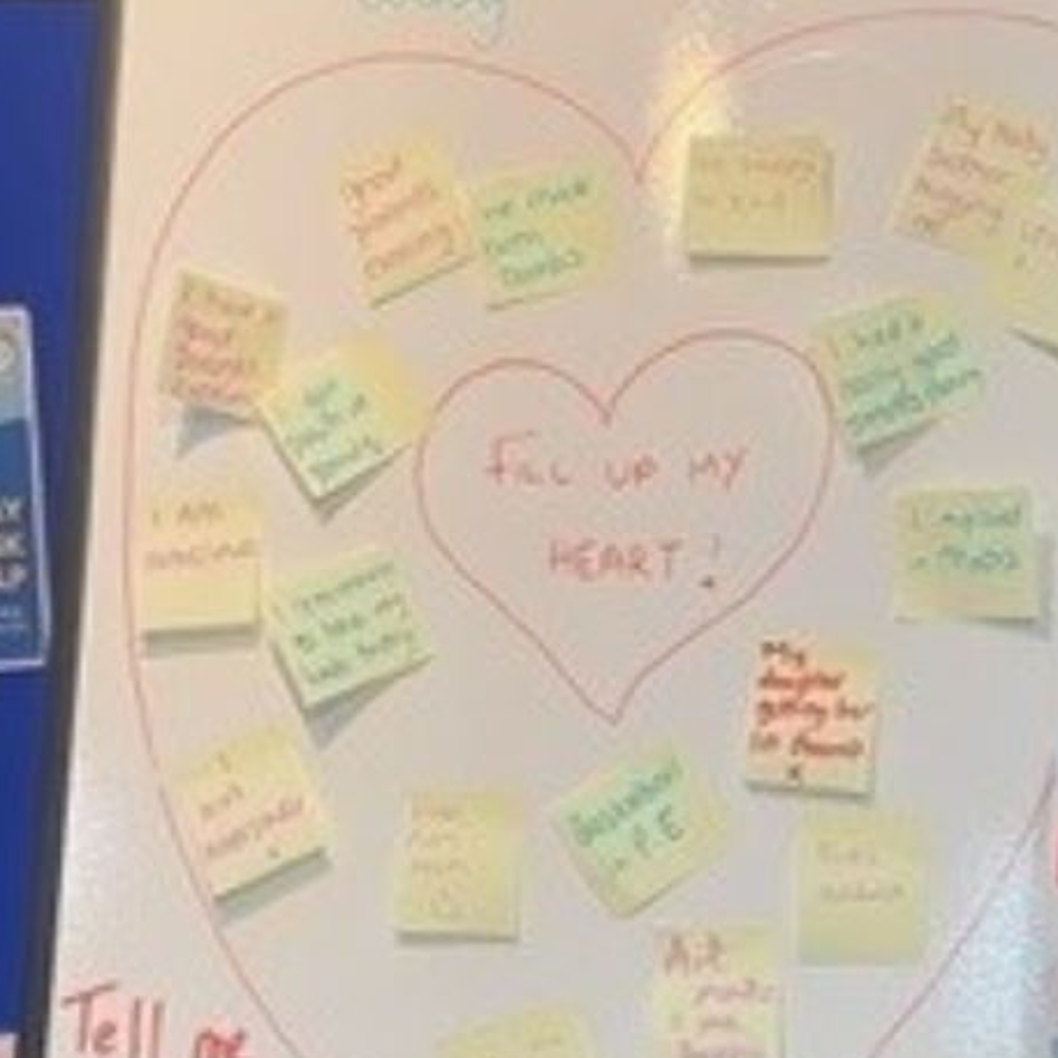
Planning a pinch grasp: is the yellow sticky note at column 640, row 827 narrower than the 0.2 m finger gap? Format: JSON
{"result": true}
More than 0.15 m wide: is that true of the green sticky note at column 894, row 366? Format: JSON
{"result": false}
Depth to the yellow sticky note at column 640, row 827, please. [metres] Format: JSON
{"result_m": 1.75}
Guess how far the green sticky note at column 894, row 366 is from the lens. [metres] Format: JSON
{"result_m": 1.73}
